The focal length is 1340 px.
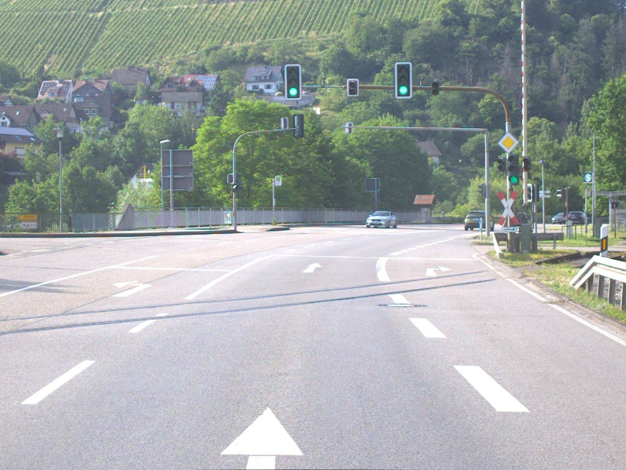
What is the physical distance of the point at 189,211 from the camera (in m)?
78.6

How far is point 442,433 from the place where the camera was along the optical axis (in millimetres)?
9453

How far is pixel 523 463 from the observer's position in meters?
8.51

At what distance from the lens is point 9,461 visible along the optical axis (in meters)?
8.22

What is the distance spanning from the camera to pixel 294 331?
17.3 m

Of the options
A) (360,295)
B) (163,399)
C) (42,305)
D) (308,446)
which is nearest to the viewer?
(308,446)

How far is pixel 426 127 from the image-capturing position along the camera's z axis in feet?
244

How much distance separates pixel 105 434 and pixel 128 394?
1.96 metres

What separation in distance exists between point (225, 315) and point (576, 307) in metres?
6.52

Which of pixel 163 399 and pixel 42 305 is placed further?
pixel 42 305

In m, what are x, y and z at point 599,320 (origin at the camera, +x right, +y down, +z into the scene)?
(4.32, 1.28, 20.27)

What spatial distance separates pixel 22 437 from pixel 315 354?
5664 mm

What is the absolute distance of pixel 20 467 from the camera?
7975 mm

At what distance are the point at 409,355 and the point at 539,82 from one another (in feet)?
124

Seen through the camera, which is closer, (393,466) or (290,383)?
(393,466)

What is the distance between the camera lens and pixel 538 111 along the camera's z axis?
50726 millimetres

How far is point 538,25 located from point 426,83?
17.3 feet

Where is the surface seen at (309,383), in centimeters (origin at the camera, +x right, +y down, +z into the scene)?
(-3, 133, 1216)

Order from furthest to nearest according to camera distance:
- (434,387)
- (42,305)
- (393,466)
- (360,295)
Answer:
(360,295) → (42,305) → (434,387) → (393,466)

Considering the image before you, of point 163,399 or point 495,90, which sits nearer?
point 163,399

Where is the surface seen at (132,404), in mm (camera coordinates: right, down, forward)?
(-1438, 1344, 10690)

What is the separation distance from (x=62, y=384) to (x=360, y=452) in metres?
3.93

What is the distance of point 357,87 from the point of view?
49.6 meters
